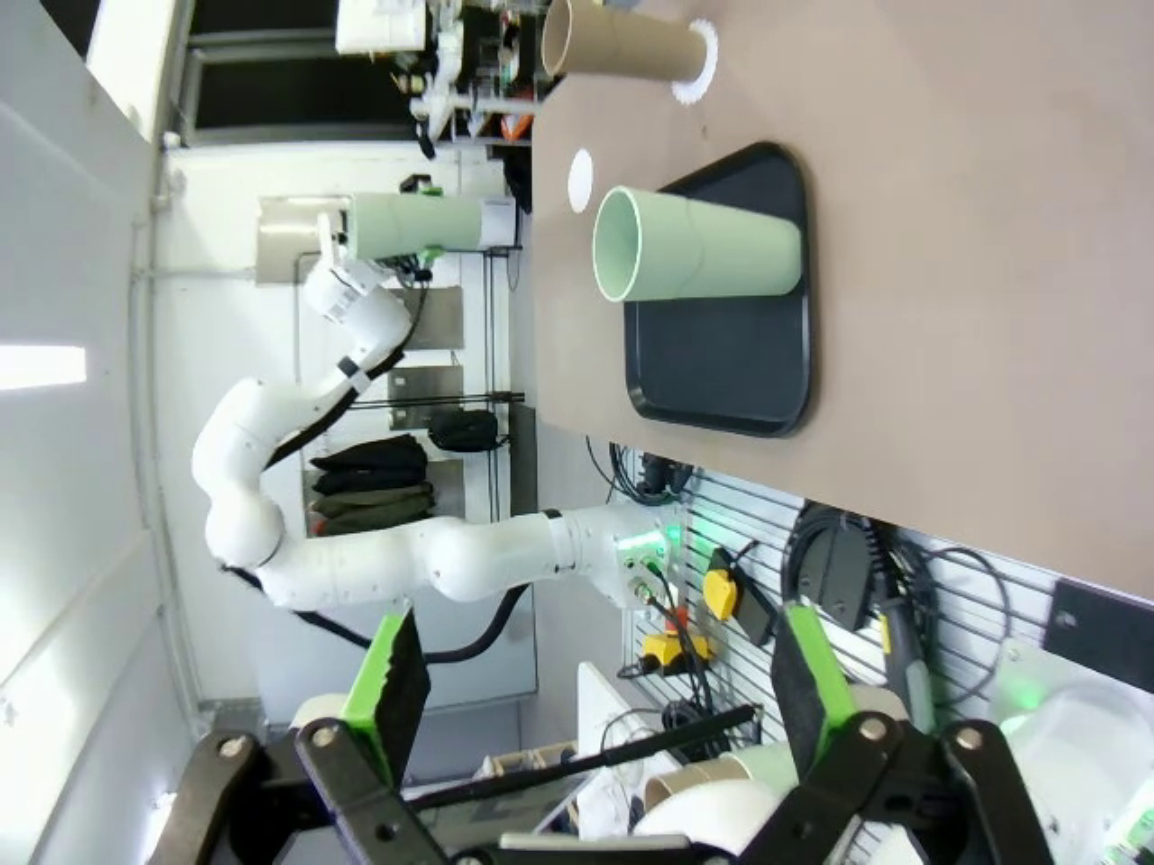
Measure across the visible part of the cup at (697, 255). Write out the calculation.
Real span ≈ 7.4 cm
Opposite edges: (697, 200), (697, 296)
Span in the image = 296 - 200 = 96 px
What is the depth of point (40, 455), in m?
2.32
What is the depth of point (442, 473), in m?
4.36
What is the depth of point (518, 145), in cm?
343.7
